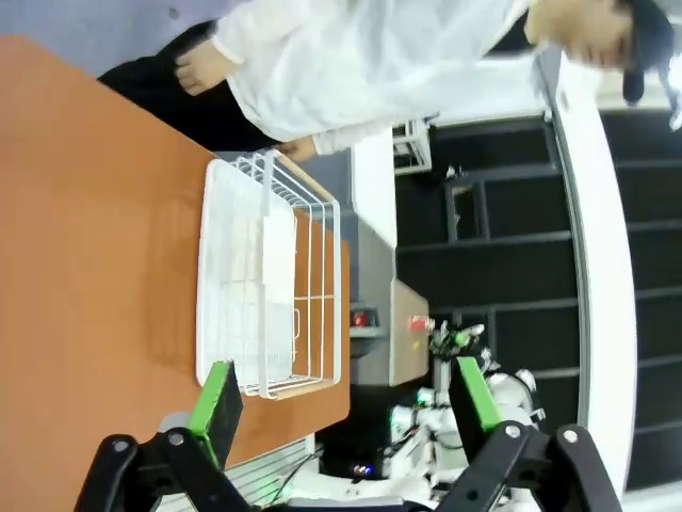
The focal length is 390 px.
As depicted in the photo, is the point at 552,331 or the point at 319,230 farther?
the point at 552,331

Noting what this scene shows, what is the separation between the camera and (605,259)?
4.219m

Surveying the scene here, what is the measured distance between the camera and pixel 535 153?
5.001 meters

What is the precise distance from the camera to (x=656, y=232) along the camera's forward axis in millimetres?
3884

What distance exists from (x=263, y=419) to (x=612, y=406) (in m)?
4.896

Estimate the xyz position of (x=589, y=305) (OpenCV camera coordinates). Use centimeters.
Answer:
(315.3, 55.3, 416.9)

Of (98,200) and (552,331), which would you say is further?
(552,331)

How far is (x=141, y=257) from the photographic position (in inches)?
20.36

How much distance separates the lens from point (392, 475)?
1.895 m

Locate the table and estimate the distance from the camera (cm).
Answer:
(86, 268), 42.6 cm

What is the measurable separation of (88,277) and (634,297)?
17.662 ft

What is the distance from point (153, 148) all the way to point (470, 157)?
5.425 metres

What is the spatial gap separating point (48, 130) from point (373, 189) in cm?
127.8

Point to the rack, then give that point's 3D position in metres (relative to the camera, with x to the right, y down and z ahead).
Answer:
(268, 289), at (-0.113, 0.043, 0.592)

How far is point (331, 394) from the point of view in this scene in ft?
3.638

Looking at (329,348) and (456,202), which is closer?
(329,348)

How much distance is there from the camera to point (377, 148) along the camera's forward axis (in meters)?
1.639

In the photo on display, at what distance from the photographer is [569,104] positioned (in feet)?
15.660

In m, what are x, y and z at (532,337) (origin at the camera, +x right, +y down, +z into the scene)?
(2.464, 0.973, 4.492)
